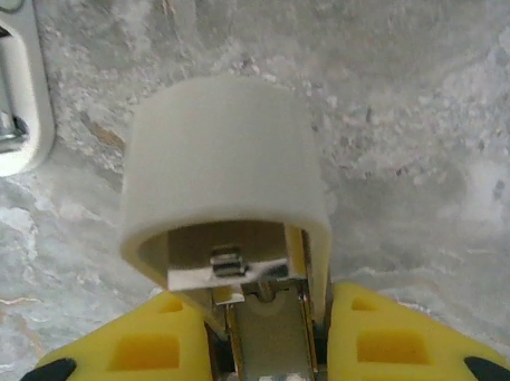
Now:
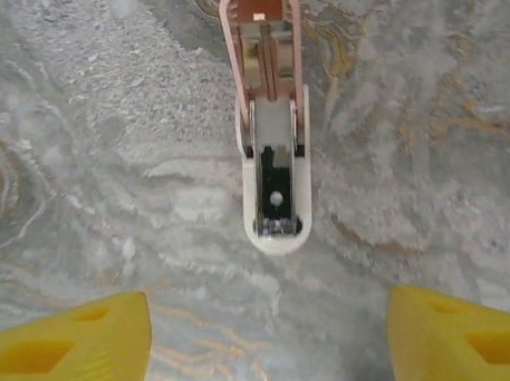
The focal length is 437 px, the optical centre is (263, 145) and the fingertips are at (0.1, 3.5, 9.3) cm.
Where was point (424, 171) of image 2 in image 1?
[193, 33]
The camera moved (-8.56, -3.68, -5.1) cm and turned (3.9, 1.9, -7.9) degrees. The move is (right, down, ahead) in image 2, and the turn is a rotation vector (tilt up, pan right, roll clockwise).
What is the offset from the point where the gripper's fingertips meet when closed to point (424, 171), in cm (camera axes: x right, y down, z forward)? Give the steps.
Same point in image 1: (193, 33)
Lens distortion: small
Without the rotation = (193, 33) rotated by (-3.9, -1.9, 7.9) degrees = (193, 54)
Parallax in x = 193 - 424 = -231 px
Pixels from centre = 193 - 263 = -70 px
Depth = (focal length * move right - pixels from centre * move ahead) / parallax = (437 * (-8.56) - (-70) * (-5.1)) / (-231) = (-3740.72 - 357) / (-231) = -4097.72 / (-231) = 17.7 cm
Right of the camera = (x - centre x) * depth / focal length = (424 - 263) * 17.7 / 437 = 6.5 cm
Down from the camera = (y - centre y) * depth / focal length = (171 - 145) * 17.7 / 437 = 1.1 cm
Offset = (right, down, depth) - fingertips = (6.5, 1.1, 17.7) - (0.1, 3.5, 9.3) = (6.4, -2.4, 8.4) cm
Would the fingertips close on that exact spot? no
